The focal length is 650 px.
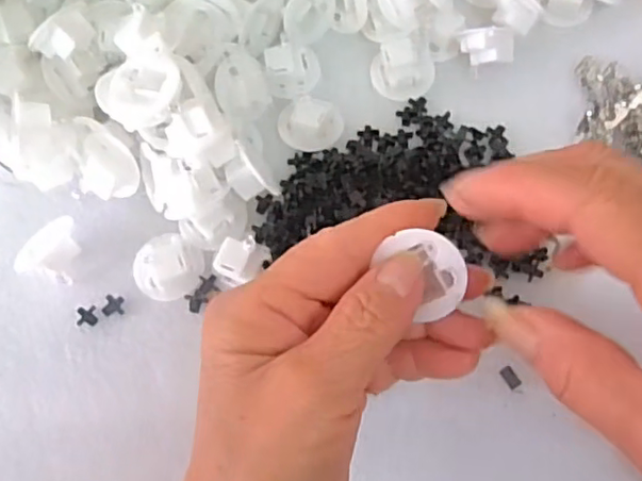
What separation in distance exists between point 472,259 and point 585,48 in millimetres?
136

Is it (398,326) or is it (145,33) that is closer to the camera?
(398,326)

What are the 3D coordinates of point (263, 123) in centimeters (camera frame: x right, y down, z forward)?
(-2.9, -5.9, 32.8)

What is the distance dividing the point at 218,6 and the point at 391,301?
0.182 metres

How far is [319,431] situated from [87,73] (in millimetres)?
214

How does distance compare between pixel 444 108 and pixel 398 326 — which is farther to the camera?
pixel 444 108

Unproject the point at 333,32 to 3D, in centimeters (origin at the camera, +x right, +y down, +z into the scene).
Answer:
(0.7, -11.3, 35.2)

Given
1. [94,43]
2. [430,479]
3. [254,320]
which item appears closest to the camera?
[254,320]

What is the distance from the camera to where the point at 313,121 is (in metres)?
0.311

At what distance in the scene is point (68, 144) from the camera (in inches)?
12.09

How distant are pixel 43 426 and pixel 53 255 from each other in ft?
0.250

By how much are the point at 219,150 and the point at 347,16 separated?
107 millimetres

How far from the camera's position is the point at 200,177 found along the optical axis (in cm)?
29.5

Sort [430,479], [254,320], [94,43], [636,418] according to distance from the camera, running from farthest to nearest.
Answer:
[94,43] → [430,479] → [254,320] → [636,418]

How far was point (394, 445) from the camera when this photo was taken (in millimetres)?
283

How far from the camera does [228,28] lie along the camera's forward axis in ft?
1.041

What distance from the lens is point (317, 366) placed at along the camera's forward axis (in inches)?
7.44

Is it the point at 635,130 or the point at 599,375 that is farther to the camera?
the point at 635,130

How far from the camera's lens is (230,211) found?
0.308 m

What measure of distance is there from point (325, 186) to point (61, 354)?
0.477 feet

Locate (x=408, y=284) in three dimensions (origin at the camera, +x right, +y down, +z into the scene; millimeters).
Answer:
(29, 15, 214)

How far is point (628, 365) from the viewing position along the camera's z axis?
0.576 ft

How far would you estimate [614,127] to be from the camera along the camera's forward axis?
319mm
